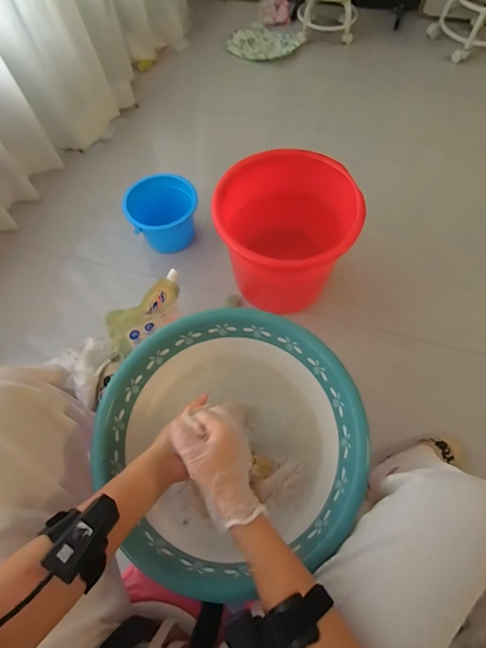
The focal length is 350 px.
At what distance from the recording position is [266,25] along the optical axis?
1657 mm

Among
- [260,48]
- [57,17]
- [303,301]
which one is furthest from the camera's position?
[260,48]

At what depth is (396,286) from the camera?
1813mm

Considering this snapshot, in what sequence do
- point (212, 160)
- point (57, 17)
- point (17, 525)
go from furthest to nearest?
point (212, 160) → point (57, 17) → point (17, 525)

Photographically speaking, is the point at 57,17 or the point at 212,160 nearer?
the point at 57,17

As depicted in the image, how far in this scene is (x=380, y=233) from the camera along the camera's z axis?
1.906m

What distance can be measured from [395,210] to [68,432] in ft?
6.156

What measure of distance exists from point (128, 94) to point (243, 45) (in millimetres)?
599

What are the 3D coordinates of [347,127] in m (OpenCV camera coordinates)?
(0.521, -0.977, 1.762)

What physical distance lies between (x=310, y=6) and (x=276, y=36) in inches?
6.85

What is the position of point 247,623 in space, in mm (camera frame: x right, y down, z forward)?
(4, 287, 339)

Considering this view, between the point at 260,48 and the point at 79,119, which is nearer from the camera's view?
the point at 79,119

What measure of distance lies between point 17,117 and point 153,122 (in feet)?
2.482

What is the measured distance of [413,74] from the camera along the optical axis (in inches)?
64.70

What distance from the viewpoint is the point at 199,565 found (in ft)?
1.463

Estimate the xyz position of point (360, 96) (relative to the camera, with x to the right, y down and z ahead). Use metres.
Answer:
(0.561, -1.087, 1.695)

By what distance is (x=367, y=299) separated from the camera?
189.8 cm

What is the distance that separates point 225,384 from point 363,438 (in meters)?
0.233

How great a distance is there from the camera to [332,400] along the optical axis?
534 mm

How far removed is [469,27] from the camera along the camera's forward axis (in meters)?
1.523

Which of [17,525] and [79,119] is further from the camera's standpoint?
[79,119]

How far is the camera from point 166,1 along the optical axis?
144.0 cm

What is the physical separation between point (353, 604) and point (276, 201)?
2.663ft
